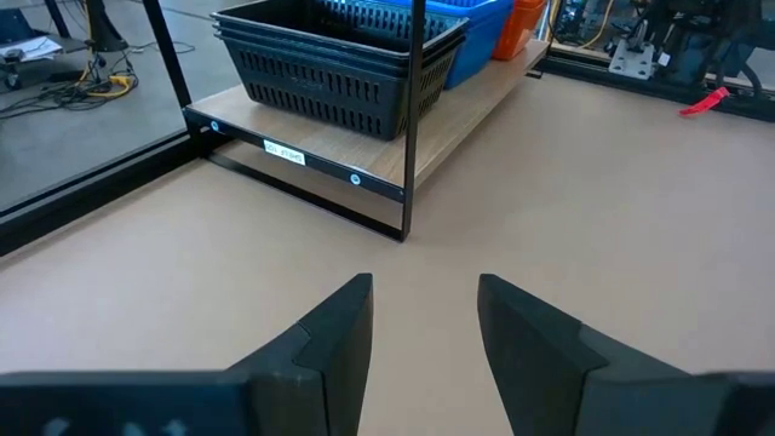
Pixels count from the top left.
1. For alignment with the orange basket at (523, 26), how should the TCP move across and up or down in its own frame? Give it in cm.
Shift 14.1 cm right and 11.5 cm up.
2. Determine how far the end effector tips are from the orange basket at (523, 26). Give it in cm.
Distance is 44.2 cm.
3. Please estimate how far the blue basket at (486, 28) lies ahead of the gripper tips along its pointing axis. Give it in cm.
32.8 cm along the approach axis.
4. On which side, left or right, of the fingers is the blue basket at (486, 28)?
My answer: right.
